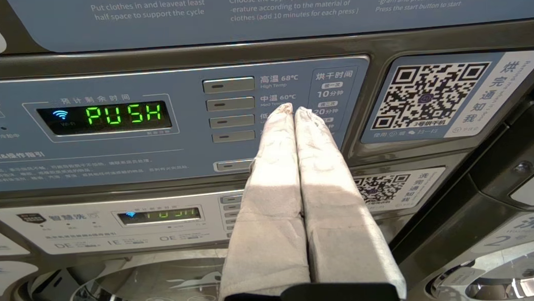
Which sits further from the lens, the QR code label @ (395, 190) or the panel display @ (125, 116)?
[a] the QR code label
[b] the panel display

a

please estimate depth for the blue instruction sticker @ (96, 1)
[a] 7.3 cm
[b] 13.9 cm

b

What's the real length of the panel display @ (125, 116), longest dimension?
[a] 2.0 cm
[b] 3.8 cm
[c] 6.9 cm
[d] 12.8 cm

c

